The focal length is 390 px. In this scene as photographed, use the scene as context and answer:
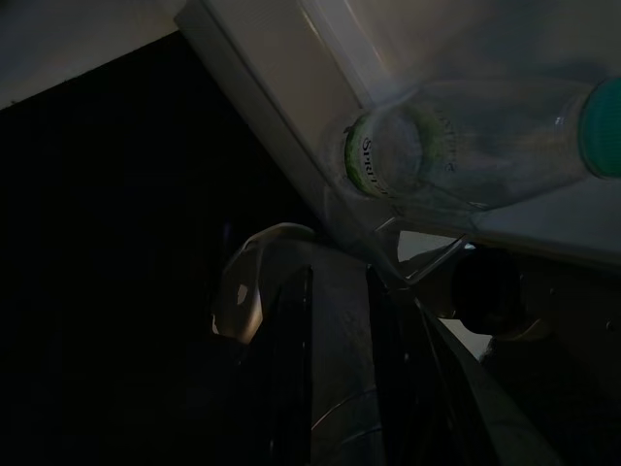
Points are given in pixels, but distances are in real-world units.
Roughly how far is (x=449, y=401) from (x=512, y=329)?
0.36 meters

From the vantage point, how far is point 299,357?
7.5 centimetres

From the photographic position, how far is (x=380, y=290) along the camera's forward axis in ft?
0.31

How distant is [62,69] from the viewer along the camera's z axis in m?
0.51

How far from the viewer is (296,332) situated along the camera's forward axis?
0.264 feet

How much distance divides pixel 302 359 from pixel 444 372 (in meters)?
0.03

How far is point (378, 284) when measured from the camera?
9.7 cm

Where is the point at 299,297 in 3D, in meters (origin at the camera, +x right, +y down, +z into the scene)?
(-0.003, 0.015, 0.091)

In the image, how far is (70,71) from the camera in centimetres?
50.8

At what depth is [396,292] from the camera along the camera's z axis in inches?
3.54

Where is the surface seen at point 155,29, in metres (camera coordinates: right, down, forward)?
(-0.210, -0.274, 0.524)

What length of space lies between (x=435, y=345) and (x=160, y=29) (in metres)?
0.58

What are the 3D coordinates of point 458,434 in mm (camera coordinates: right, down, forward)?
(24, 33, 63)

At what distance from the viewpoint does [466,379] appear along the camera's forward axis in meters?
0.07

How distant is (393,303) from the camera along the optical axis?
0.09m
